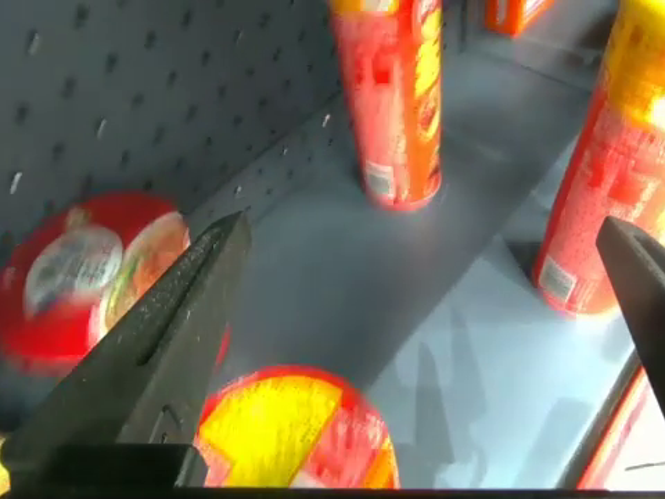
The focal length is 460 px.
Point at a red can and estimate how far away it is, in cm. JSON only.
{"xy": [385, 29], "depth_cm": 25.6}
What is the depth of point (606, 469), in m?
0.259
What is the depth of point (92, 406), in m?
0.069
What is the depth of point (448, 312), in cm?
31.1
